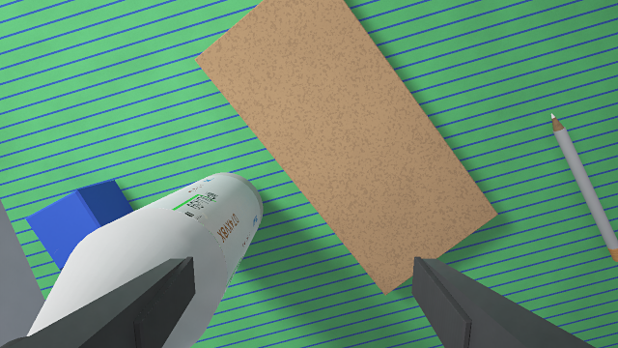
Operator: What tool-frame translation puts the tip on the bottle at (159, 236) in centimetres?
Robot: 5.5 centimetres to the left, then 0.6 centimetres up, then 1.8 centimetres forward
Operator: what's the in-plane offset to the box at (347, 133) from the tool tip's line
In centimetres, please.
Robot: 3.1 centimetres to the right, then 3.9 centimetres up
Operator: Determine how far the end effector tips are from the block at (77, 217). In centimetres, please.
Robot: 19.6 centimetres
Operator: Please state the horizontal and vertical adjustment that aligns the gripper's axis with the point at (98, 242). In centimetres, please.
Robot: 7.6 centimetres to the left, then 0.6 centimetres up
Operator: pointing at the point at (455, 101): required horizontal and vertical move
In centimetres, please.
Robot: 12.1 centimetres to the right, then 6.3 centimetres up
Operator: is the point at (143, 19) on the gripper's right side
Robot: no
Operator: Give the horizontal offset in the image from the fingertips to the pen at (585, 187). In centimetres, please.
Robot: 22.9 centimetres to the right
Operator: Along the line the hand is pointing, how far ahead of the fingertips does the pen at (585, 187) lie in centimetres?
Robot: 14.6 centimetres
